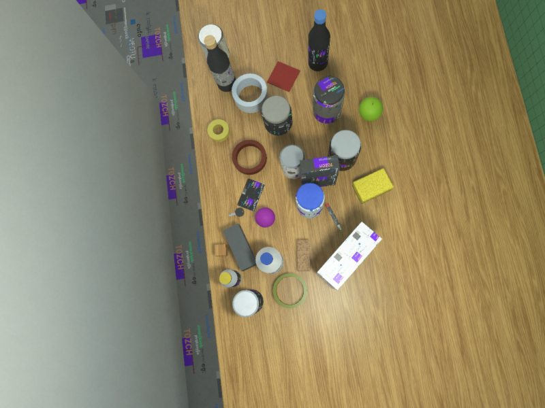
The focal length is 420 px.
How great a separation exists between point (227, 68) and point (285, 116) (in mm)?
215

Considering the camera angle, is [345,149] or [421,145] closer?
[345,149]

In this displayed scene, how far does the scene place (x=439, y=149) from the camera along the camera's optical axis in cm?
119.2

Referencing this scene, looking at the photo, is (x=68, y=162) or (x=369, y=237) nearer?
(x=369, y=237)

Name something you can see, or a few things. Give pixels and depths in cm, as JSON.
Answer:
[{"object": "block", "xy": [240, 247], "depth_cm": 114.2}]

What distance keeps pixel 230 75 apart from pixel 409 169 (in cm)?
58.0

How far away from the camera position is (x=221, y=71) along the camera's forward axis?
1.158m

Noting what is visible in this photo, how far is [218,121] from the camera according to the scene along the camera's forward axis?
124.4 cm

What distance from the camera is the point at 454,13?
1265 millimetres

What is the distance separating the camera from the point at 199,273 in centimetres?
200.5

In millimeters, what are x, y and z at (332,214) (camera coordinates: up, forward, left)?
(-30, 1173, -167)

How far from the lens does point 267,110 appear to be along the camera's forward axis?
3.759 ft

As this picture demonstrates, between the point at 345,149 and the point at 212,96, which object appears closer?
the point at 345,149

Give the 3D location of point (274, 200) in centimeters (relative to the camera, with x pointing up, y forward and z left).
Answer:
(1.1, 120.5, -0.7)

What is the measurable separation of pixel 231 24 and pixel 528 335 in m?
1.231

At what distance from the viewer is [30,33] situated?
110.8 centimetres

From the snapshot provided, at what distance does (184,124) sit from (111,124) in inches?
25.35

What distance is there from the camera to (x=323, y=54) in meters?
1.179
